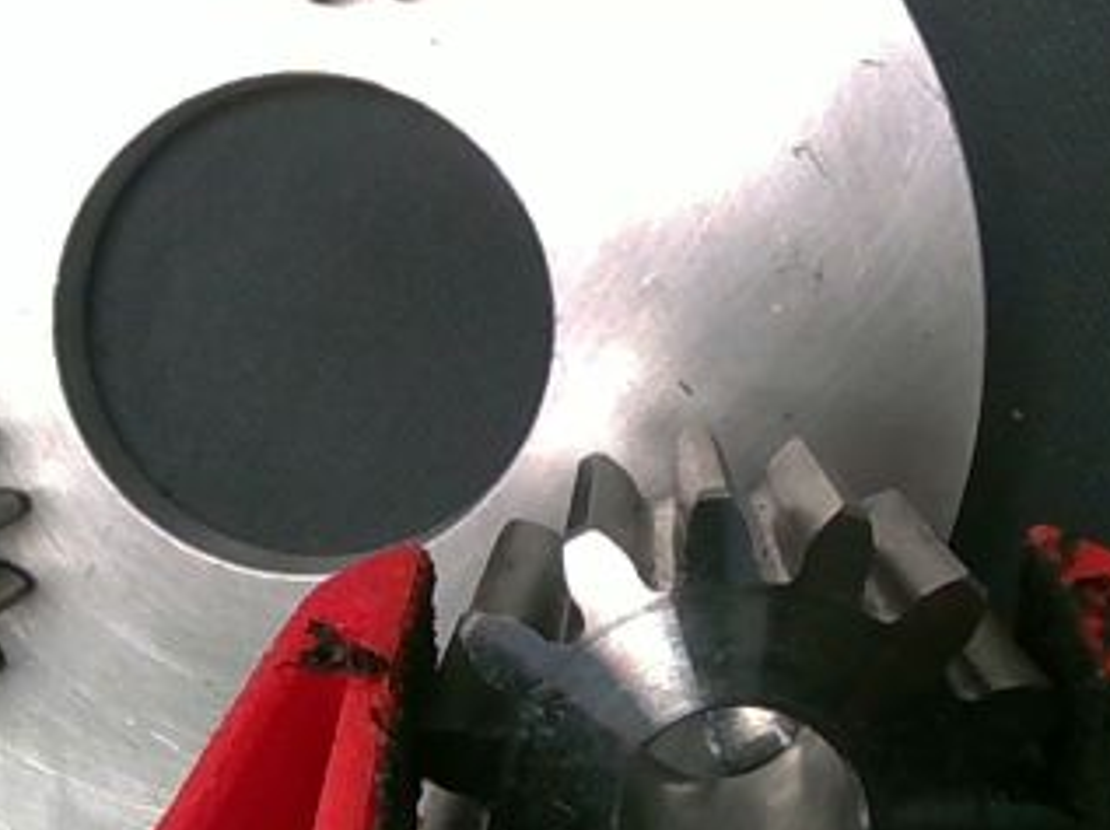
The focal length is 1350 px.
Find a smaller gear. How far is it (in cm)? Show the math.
Pixel: (733, 737)
Edges: (428, 752), (1030, 768)
Apparent span = sqrt((1030 - 428)**2 + (768 - 752)**2) = 602 px
Real span ~ 3.8 cm
Distance from the camera = focal length * real span / apparent span = 1350 * 3.8 / 602 = 8.5 cm
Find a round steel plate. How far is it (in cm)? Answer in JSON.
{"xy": [681, 54], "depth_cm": 13.6}
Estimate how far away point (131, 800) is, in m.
0.138
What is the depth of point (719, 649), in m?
0.082
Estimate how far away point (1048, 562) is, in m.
0.087
